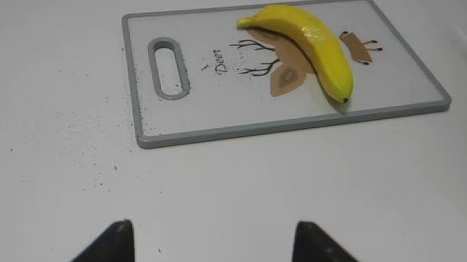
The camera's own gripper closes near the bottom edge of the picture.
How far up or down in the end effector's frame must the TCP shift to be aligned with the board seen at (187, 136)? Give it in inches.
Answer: down 2.6 inches
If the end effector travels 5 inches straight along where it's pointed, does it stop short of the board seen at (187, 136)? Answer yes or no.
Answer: yes
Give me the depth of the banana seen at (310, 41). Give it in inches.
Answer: about 18.6 inches
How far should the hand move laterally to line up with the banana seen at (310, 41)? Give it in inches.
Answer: right 4.6 inches
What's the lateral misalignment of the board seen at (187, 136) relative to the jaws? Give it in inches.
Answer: left 0.9 inches
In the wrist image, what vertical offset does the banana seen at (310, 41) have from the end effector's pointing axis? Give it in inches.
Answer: up 0.8 inches
